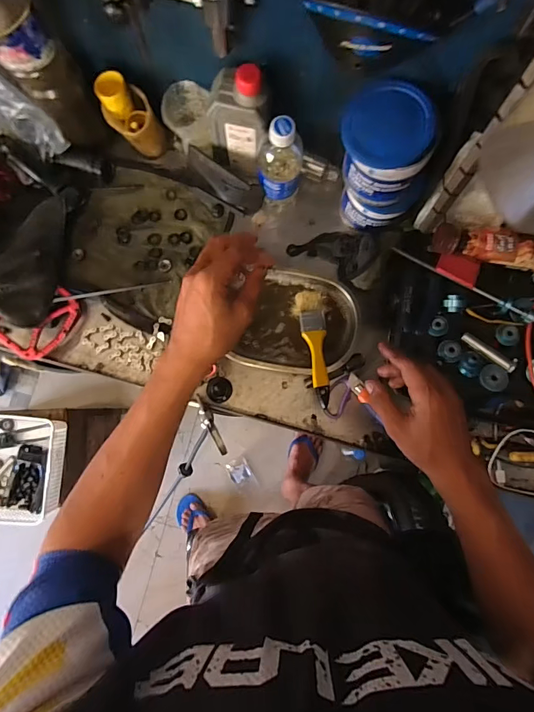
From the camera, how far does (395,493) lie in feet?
3.312

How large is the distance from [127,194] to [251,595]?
588 millimetres

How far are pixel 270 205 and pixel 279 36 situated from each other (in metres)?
0.229

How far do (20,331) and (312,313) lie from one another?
0.455 meters

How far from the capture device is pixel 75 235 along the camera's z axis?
24.37 inches

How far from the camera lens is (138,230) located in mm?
631

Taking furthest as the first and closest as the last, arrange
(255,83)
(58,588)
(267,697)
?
(255,83), (58,588), (267,697)

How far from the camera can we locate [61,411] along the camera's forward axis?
1.057 metres

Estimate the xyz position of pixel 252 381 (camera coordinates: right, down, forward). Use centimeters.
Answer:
(-2.3, 3.8, 61.1)

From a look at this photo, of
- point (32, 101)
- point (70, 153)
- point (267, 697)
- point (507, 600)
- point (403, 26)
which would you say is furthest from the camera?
point (70, 153)

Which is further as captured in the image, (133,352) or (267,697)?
(133,352)

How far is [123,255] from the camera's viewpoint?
62.8 cm

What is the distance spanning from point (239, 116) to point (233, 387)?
0.367 m

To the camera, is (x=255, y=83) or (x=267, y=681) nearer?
(x=267, y=681)

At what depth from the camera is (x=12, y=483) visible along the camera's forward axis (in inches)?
39.91

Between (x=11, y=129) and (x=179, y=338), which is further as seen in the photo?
(x=11, y=129)

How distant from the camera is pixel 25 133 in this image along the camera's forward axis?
59.7 centimetres

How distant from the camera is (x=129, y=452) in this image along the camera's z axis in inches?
15.19

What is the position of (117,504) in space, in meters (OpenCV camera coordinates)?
(-0.142, 0.140, 0.379)

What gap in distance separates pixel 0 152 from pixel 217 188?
0.330m

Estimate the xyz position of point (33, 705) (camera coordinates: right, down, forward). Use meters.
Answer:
(-0.130, 0.194, 0.222)

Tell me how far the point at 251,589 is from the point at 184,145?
0.618 metres

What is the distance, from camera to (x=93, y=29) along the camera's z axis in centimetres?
51.0
